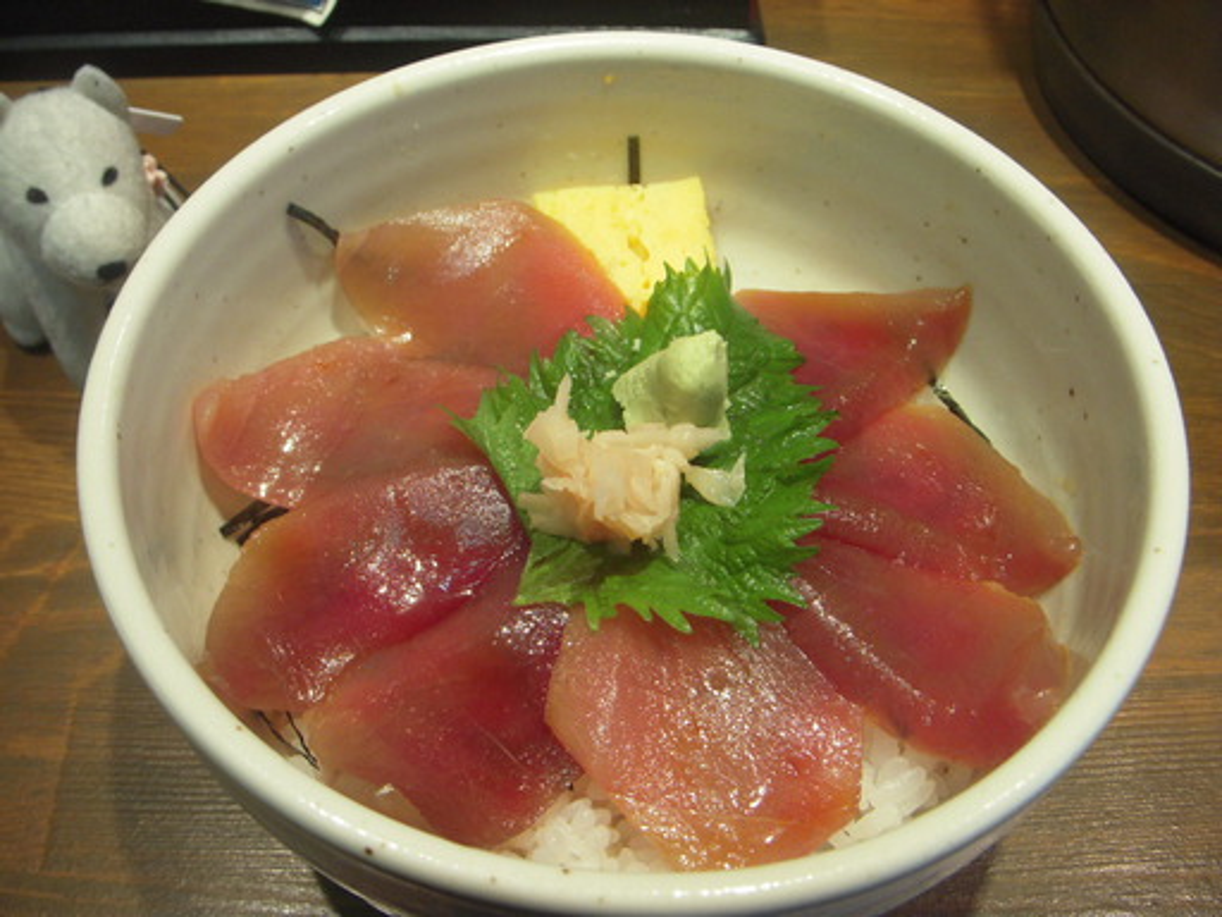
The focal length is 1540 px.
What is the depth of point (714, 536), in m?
0.241
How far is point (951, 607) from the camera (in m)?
0.240
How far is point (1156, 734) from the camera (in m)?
0.284
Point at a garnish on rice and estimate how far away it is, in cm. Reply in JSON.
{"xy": [707, 483], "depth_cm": 23.7}
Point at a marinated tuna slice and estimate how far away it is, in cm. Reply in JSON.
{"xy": [710, 739], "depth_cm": 22.7}
